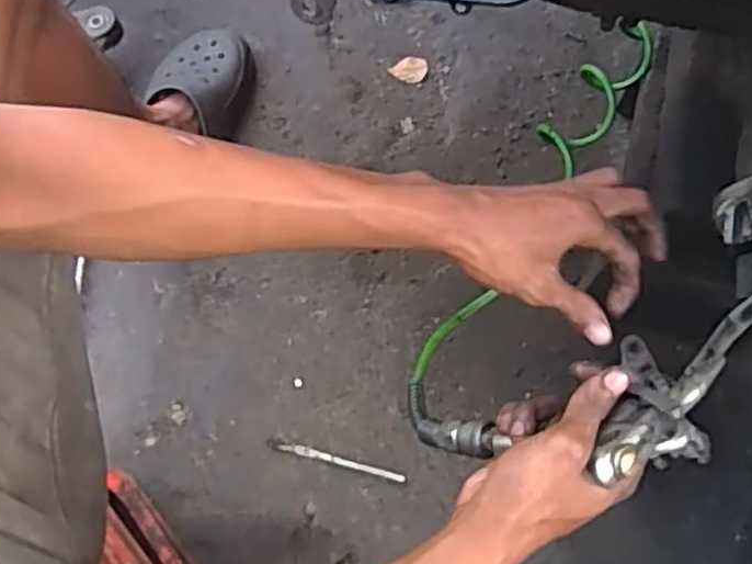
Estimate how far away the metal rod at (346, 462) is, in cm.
81.4
